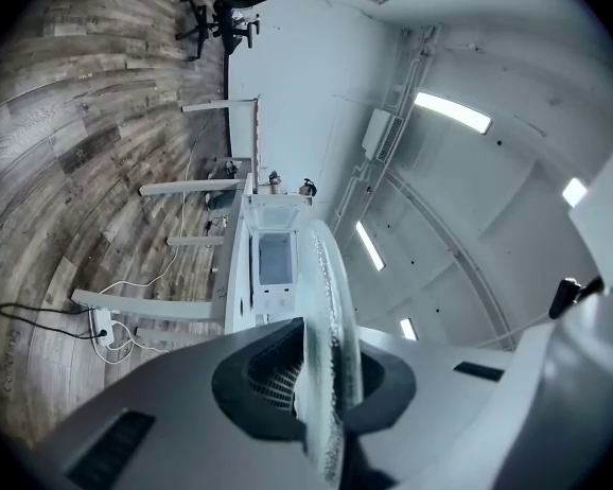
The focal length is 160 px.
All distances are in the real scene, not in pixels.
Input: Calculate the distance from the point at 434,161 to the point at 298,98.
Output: Approx. 258 cm
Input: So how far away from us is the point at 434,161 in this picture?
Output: Approx. 199 cm
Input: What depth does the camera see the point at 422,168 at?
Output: Approx. 222 cm
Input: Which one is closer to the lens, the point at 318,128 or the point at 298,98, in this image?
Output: The point at 298,98
